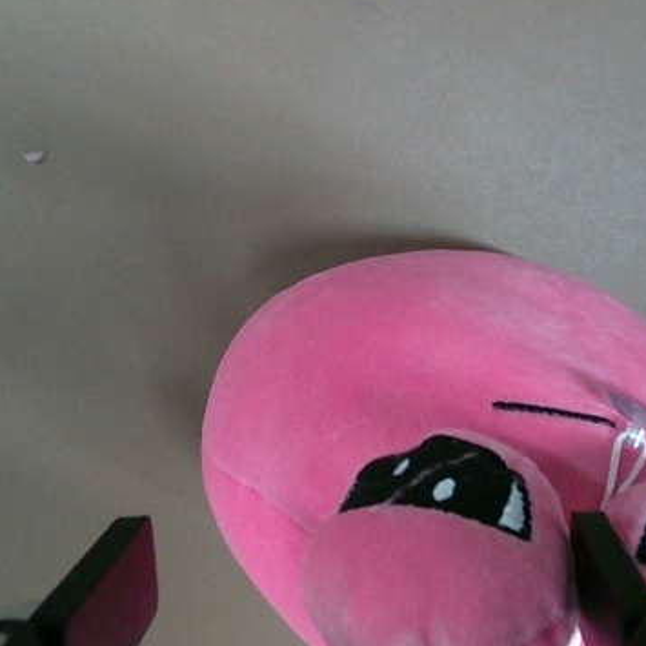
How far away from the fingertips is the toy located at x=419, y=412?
Around 0.032 meters, I'd say.
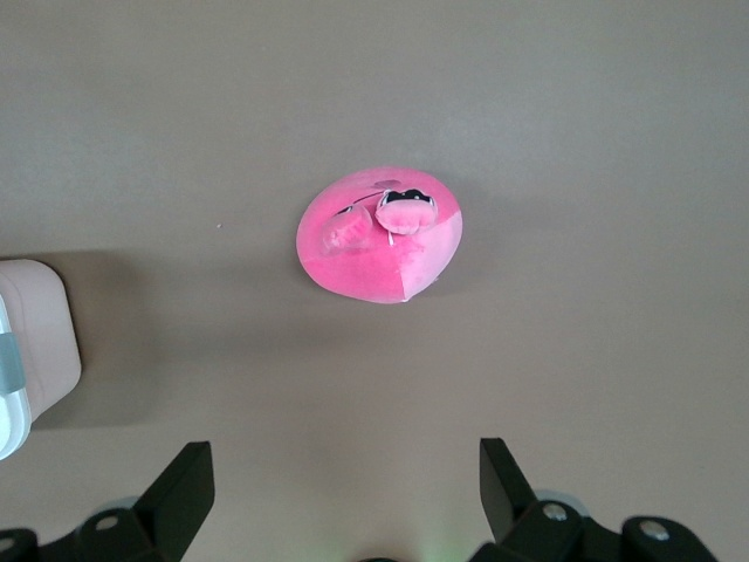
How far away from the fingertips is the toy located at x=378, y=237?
Around 0.289 meters, I'd say.
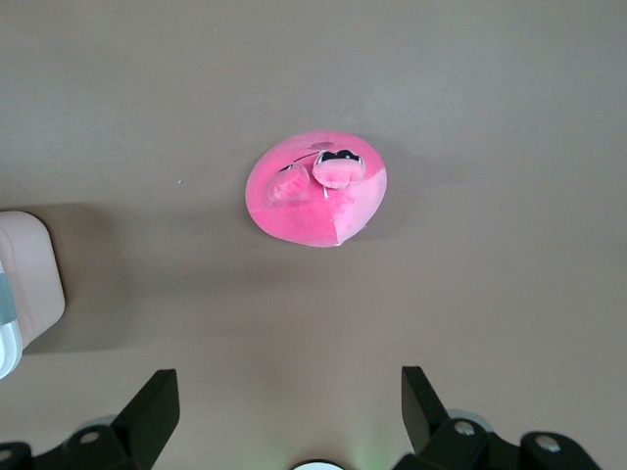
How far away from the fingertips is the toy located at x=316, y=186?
Around 0.284 meters, I'd say.
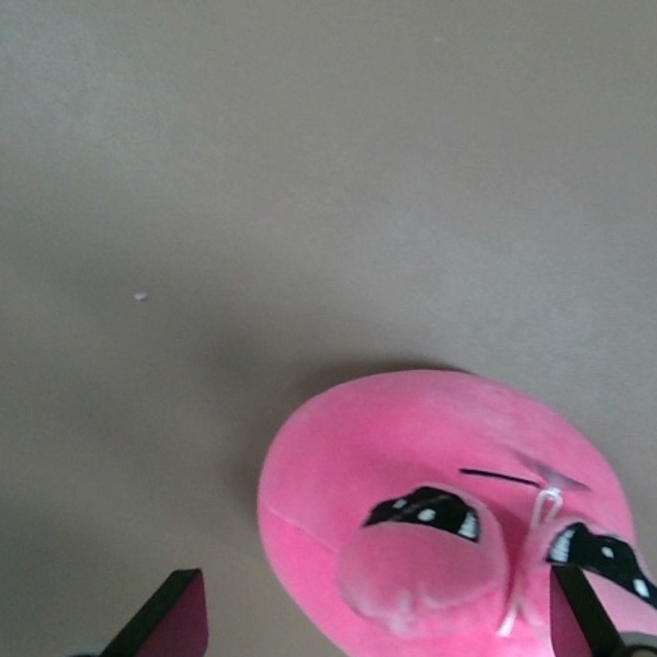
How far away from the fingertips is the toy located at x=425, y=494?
Around 0.045 meters, I'd say.
